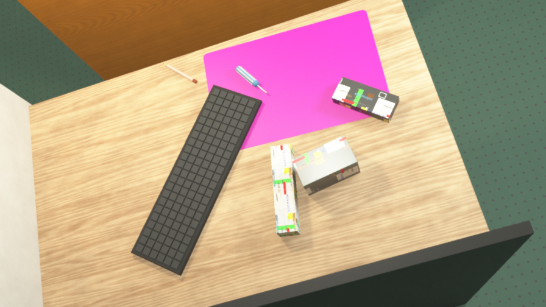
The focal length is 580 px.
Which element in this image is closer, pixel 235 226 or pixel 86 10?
pixel 235 226

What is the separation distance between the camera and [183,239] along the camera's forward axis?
4.154 feet

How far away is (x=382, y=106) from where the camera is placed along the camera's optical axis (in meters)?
1.254

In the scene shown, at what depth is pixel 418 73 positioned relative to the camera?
1292 mm

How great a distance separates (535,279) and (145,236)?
1.367 metres

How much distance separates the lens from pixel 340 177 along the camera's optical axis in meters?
1.224

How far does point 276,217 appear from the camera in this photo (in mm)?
1214

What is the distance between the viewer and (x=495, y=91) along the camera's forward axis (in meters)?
2.203

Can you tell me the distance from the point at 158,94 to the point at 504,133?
1.348 m

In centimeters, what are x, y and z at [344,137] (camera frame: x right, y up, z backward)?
(14.8, 3.2, -120.1)

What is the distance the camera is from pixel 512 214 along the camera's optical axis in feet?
6.702

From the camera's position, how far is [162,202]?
51.43 inches

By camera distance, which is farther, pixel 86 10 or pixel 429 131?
pixel 86 10

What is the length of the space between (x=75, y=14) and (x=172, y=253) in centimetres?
89.6

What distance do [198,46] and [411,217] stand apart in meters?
1.148

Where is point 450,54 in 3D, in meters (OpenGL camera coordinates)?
(0.700, 0.392, -2.293)

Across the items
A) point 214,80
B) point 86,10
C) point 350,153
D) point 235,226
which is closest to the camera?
point 350,153
